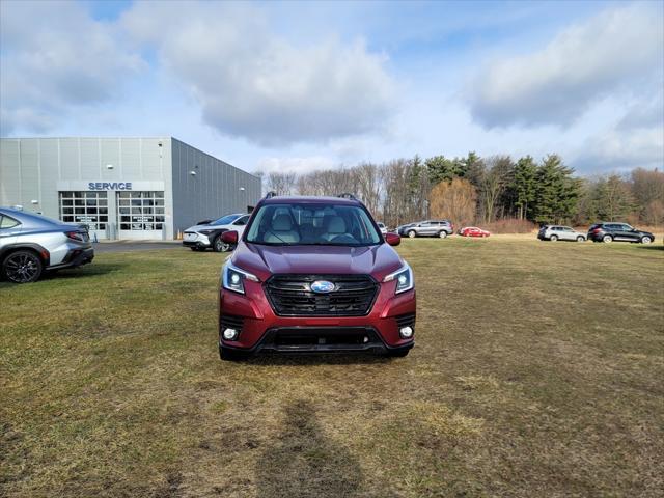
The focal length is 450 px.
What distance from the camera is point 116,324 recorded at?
19.1 feet

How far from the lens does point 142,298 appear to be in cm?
755

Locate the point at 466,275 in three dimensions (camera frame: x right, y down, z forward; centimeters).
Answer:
(344, 68, 1152)

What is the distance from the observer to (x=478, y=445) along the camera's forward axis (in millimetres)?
2852

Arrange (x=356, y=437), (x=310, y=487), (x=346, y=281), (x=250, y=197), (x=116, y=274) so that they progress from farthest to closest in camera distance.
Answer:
(x=250, y=197) → (x=116, y=274) → (x=346, y=281) → (x=356, y=437) → (x=310, y=487)

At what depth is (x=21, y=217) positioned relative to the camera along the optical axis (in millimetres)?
8922

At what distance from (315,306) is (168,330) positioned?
8.73 ft

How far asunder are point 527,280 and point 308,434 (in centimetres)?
895

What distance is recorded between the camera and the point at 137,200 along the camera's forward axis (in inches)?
1422

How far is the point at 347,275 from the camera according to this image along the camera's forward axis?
3.80 metres

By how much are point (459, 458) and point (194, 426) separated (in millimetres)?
1739

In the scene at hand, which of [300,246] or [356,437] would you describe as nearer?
[356,437]

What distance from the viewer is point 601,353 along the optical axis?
15.9 feet

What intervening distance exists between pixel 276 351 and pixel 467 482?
1.80 metres

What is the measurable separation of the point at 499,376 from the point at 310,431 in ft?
6.50

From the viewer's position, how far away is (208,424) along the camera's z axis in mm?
3096

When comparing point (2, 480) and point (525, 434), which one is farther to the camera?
point (525, 434)

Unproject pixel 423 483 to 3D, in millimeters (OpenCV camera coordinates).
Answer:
(498, 1274, 2438)

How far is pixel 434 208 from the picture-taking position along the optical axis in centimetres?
7306

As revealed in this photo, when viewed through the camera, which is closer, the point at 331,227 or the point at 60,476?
the point at 60,476

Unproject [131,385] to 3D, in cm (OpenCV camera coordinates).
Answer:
(-169, 115, 378)

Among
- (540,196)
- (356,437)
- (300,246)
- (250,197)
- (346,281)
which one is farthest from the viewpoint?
(540,196)

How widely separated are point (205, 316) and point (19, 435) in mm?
3378
